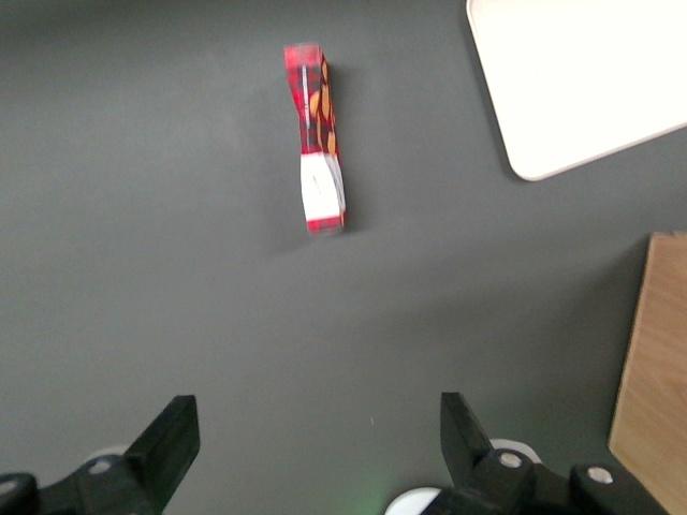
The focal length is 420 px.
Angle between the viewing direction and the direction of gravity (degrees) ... 12
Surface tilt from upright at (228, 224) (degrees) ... 90
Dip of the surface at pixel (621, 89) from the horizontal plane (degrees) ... 1
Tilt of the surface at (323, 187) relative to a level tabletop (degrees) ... 17
